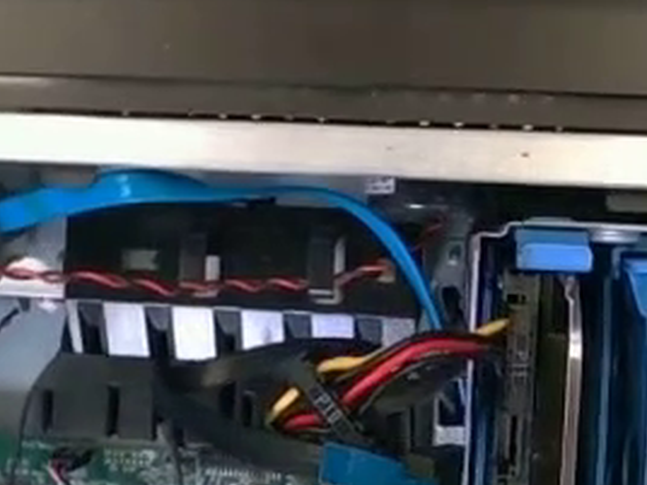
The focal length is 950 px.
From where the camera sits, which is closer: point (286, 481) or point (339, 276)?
point (339, 276)

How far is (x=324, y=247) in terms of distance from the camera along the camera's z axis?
0.263 m

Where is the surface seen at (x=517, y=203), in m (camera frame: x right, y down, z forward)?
(0.046, -0.009, 0.226)

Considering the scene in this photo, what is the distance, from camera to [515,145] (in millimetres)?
198

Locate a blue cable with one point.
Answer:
(191, 189)

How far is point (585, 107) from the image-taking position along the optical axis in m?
0.196

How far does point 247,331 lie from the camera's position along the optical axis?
0.913ft

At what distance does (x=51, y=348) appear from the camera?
379mm

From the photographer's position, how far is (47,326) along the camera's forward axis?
379 millimetres

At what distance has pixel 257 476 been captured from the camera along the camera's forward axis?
0.359 meters

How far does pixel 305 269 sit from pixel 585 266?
0.288 ft

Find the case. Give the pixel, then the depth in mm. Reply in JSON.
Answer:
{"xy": [230, 20], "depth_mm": 205}

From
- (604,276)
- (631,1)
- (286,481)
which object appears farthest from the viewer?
(286,481)

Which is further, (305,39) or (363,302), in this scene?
(363,302)

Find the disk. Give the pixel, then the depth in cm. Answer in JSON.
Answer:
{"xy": [539, 408], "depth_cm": 21.6}

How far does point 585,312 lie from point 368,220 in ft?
0.203

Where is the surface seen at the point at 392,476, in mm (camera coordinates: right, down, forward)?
(13, 43, 171)

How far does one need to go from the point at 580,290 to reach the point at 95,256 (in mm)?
140

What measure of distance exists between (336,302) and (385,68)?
88 millimetres

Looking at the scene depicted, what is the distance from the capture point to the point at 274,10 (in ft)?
0.669
